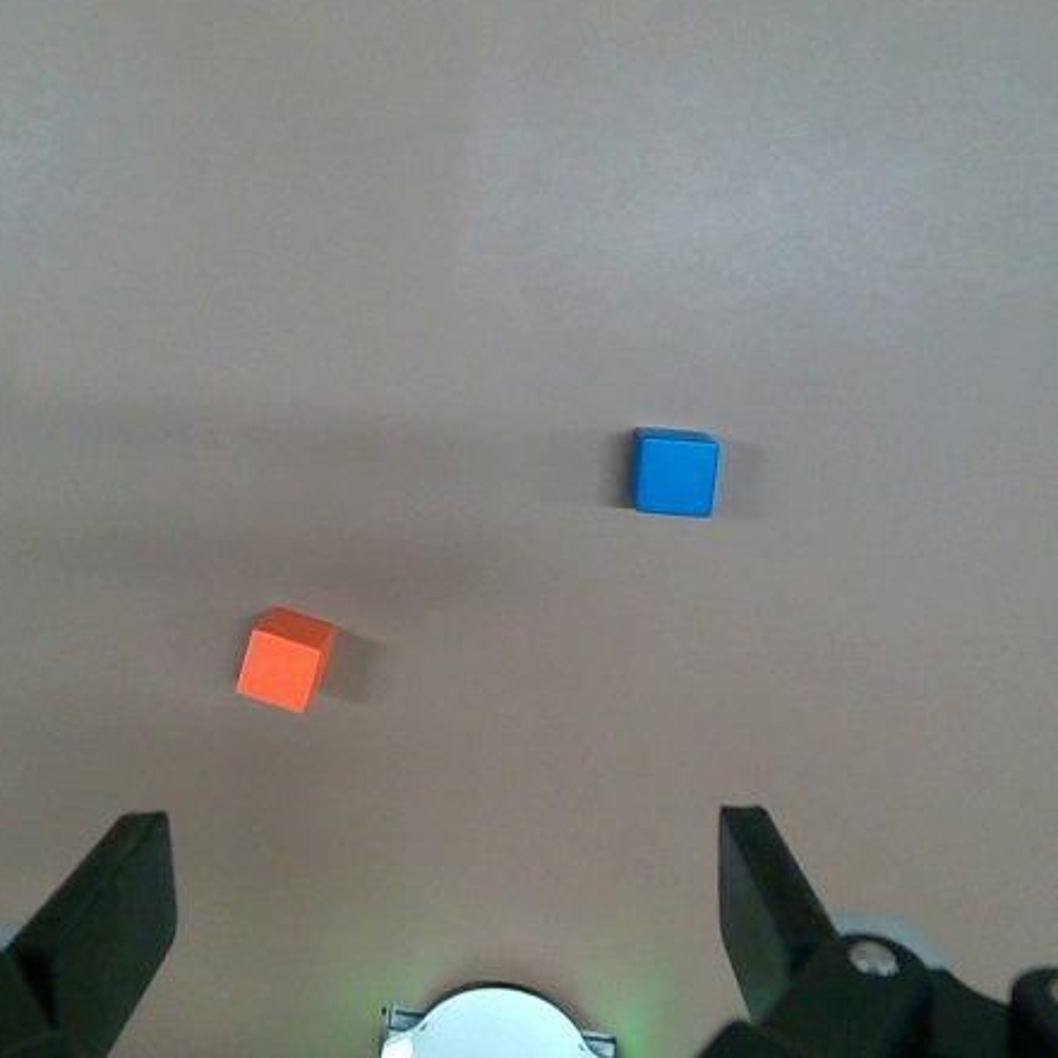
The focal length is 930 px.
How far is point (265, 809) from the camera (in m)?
0.711
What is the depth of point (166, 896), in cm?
14.8
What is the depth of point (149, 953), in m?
0.139
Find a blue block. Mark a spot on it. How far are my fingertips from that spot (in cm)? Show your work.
Where the fingertips would meet: pixel (446, 824), depth ≈ 16.4 cm
Blue block: pixel (675, 459), depth ≈ 59.3 cm
Forward = object depth - fingertip depth = 59.3 - 16.4 = 42.9 cm
Right of the fingertips ≈ 11.8 cm
Down from the fingertips ≈ -7.7 cm
Total distance = sqrt(forward^2 + right^2 + down^2) = sqrt(42.9^2 + 11.8^2 + (-7.7)^2) = 45.2 cm
